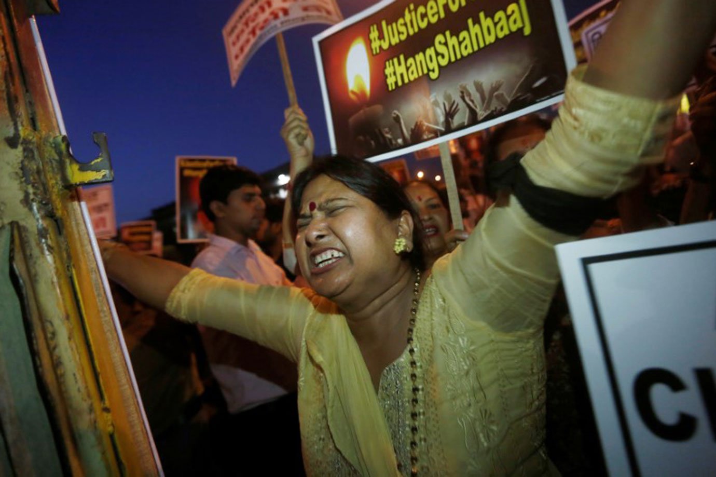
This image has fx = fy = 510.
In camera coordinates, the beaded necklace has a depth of 798 mm.
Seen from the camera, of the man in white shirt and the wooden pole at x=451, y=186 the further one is the man in white shirt.
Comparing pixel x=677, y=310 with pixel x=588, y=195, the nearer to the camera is pixel x=677, y=310.
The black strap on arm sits 590 mm from the camera.
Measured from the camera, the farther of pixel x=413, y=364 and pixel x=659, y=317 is pixel x=413, y=364.
